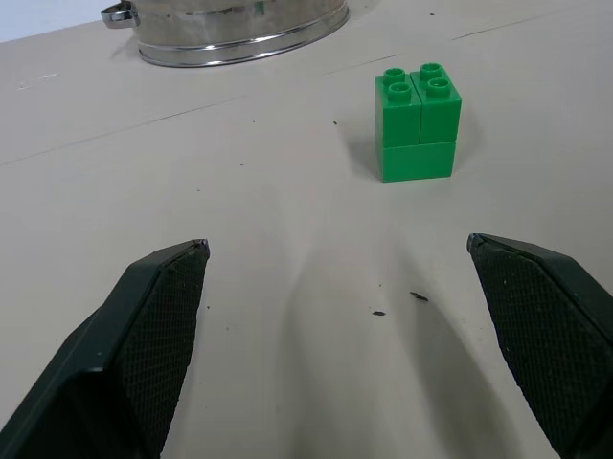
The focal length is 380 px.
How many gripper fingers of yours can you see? Two
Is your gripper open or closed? Open
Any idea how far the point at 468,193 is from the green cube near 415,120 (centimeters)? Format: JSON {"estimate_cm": 4.0}
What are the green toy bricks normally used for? Building toy structures
